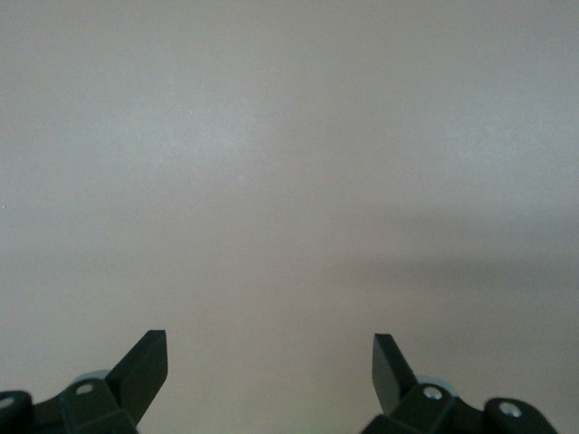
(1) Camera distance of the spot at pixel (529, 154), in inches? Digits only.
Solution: 22.3
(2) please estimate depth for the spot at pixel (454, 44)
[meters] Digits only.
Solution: 0.548
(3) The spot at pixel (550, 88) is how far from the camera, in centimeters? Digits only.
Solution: 55.1
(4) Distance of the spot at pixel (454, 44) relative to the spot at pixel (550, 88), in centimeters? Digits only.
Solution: 16.8
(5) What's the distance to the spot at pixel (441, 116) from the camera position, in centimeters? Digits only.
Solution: 56.5
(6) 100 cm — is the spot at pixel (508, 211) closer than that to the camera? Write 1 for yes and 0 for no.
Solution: 1
